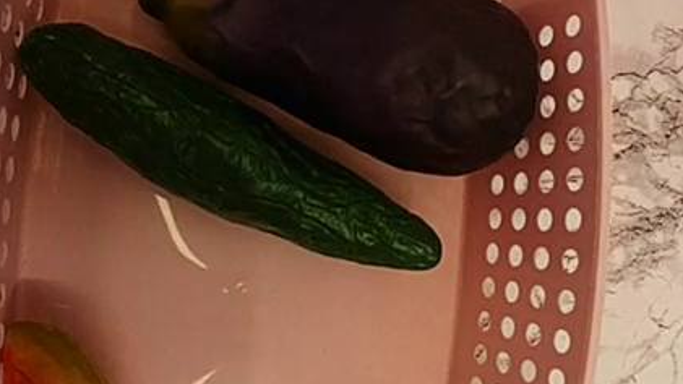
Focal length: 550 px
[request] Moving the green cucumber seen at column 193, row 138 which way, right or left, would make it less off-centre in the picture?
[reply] Right
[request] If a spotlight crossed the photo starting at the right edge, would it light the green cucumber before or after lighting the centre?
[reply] After
